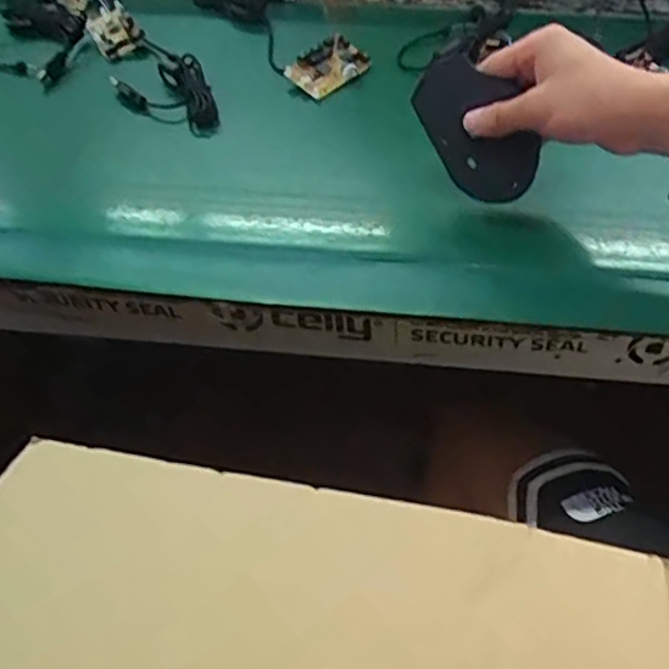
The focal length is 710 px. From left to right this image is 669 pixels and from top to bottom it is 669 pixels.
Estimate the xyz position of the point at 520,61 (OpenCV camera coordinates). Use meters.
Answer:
(0.129, -0.187, 0.501)

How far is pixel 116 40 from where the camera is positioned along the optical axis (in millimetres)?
764

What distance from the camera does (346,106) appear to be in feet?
2.205

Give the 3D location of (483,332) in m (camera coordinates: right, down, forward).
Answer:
(0.100, -0.001, 0.475)

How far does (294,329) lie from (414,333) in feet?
0.280

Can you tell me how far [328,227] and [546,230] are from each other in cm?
16.5

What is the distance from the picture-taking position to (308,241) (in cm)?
53.8

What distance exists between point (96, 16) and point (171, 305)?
0.429 metres

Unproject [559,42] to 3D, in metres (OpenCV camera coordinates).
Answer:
(0.153, -0.196, 0.490)

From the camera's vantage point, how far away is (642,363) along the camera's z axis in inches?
18.50

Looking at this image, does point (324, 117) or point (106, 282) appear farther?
point (324, 117)

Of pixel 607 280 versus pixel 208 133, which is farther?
pixel 208 133

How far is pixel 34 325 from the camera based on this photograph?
0.569 metres

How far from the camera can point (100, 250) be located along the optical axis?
53.0 cm

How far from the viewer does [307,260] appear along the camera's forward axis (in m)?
0.525

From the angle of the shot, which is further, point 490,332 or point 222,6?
point 222,6

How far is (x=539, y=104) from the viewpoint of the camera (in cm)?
48.0

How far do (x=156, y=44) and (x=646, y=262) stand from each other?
0.499 metres

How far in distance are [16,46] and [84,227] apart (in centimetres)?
35.0

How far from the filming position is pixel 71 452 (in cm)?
40.8

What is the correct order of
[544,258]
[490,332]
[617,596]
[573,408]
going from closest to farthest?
[617,596]
[490,332]
[544,258]
[573,408]

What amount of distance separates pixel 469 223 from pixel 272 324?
0.169m

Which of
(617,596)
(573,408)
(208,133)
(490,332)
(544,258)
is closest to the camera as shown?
(617,596)
